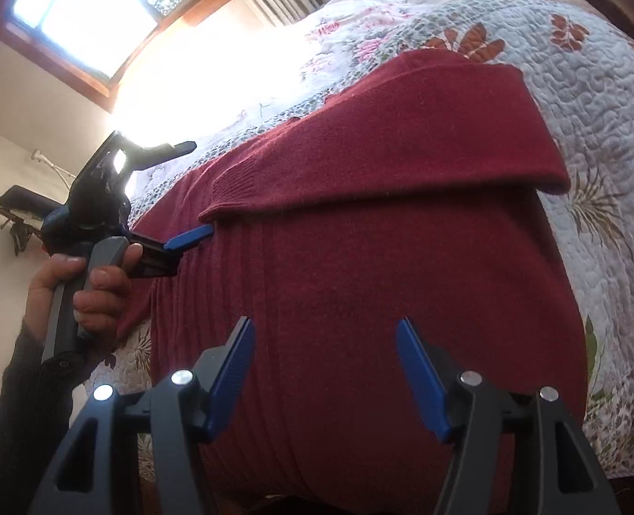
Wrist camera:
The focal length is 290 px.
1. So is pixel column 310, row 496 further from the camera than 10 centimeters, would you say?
Yep.
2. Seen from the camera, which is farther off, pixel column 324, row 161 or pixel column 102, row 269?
Pixel column 324, row 161.
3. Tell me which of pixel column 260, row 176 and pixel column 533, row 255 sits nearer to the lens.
Pixel column 533, row 255.
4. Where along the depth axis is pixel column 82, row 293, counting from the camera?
Roughly 16.2 centimeters.
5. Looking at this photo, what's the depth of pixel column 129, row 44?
Roughly 132.7 centimeters.
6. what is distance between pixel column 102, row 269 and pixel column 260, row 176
Roughly 17.1 centimeters.
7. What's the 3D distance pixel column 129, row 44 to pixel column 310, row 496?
Roughly 254.3 centimeters.
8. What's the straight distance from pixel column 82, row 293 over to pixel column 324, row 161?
Roughly 22.8 centimeters.
